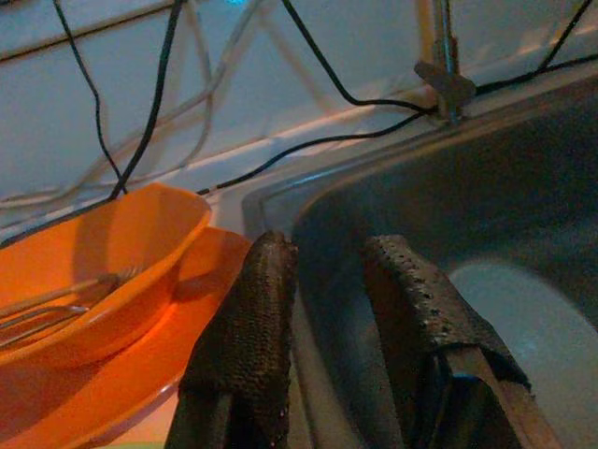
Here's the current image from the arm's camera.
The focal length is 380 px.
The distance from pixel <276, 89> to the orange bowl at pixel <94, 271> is twenty-seven centimetres.
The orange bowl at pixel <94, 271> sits thirty centimetres from the camera.
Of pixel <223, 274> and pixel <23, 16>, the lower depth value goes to pixel <223, 274>.
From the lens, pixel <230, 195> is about forty-three centimetres away.
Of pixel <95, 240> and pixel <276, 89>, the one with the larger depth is pixel <276, 89>.
